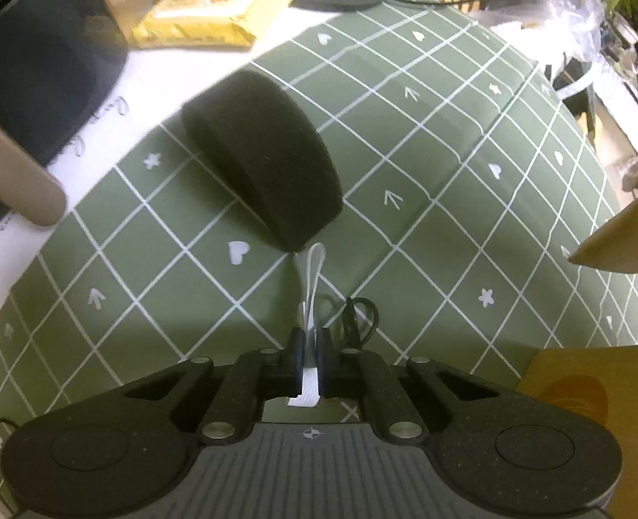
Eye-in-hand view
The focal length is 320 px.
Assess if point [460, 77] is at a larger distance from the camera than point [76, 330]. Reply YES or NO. YES.
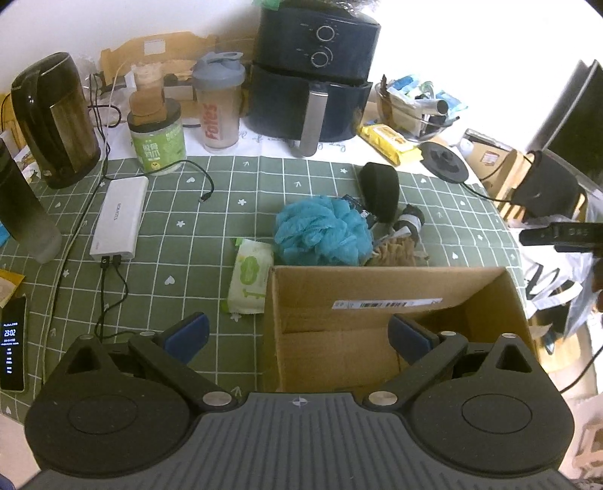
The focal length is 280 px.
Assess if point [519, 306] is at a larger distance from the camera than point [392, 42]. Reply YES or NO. NO.
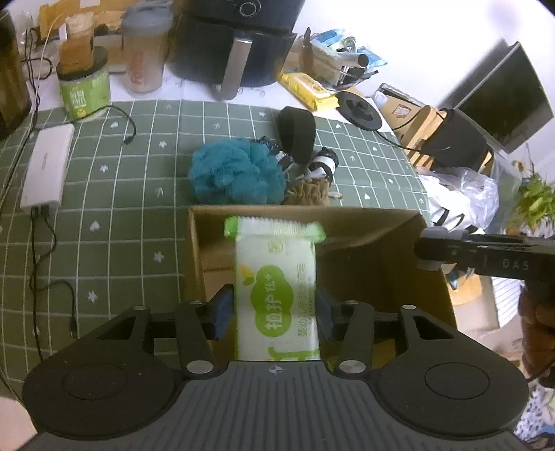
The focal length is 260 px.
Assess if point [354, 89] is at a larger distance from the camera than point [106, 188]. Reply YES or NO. YES.
